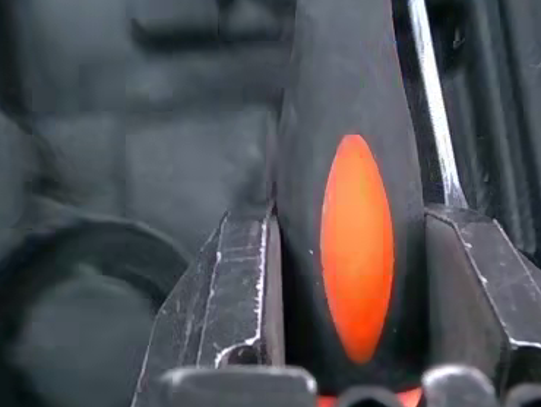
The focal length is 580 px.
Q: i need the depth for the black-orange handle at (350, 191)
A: 0.079 meters.
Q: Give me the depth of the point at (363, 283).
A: 0.078 meters.
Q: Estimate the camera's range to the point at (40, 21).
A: 0.141 meters.
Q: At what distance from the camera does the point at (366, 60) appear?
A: 0.083 meters.
